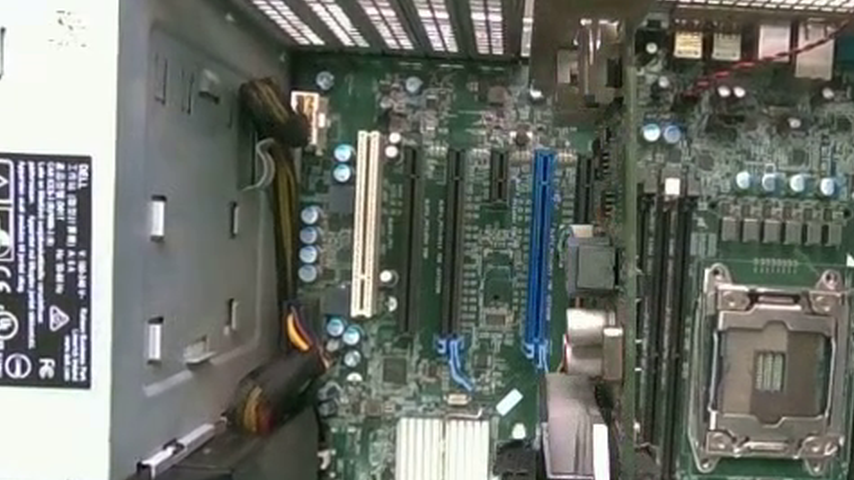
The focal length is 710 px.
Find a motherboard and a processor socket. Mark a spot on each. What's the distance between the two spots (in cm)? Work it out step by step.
Motherboard: at (466, 254), depth ≈ 34.2 cm
Processor socket: at (770, 344), depth ≈ 34.6 cm
Gap across the image ≈ 15.5 cm
Depth gap = 34.6 − 34.2 = 0.4 cm
Total distance = √(gap across the image² + depth gap²) = √(15.5² + 0.4²) = 15.5 cm
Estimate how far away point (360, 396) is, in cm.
34.3
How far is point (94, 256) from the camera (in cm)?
19.5
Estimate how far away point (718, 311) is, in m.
0.34
